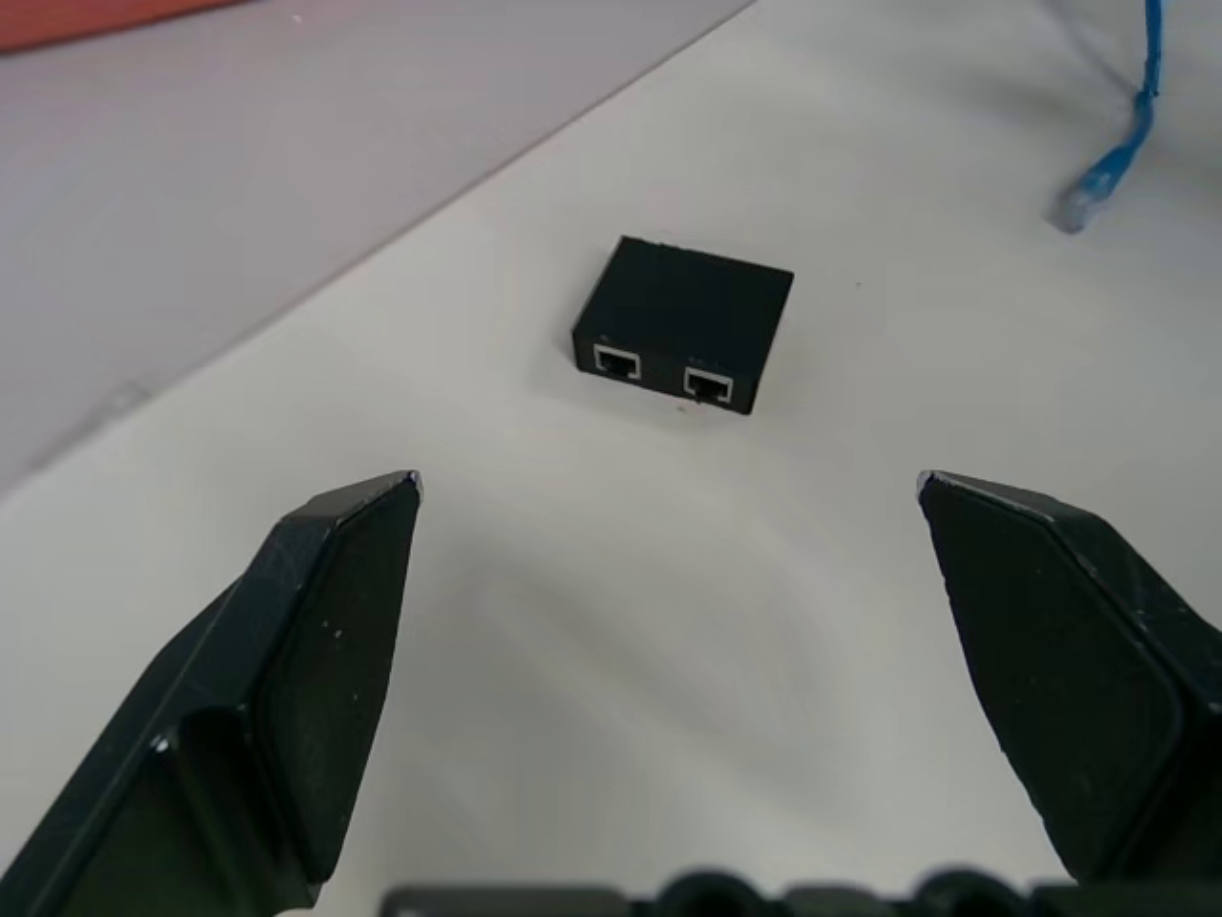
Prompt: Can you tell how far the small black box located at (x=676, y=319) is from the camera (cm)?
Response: 21.8 centimetres

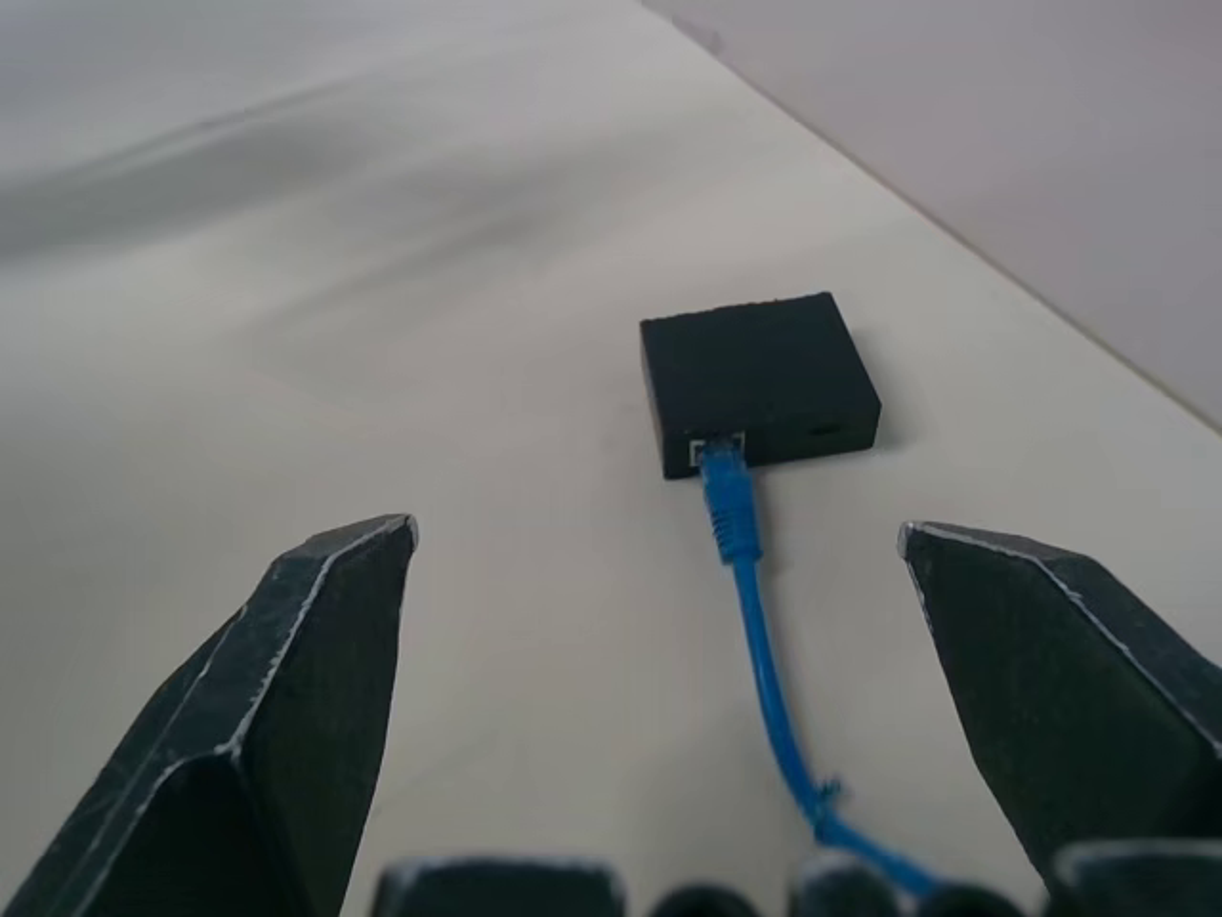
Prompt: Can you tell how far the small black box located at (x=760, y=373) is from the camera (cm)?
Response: 19.1 centimetres

